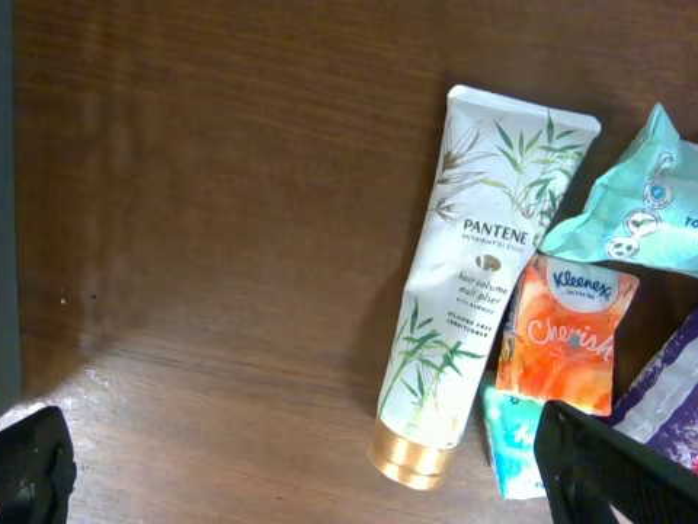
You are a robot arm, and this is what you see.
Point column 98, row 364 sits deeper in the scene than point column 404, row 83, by 2.0 in.
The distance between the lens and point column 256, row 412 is 12.2 in.
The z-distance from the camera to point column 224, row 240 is 11.1 in.
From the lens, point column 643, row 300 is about 11.1 in away.
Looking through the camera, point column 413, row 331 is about 10.4 in away.
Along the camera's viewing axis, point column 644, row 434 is 10.2 in out.
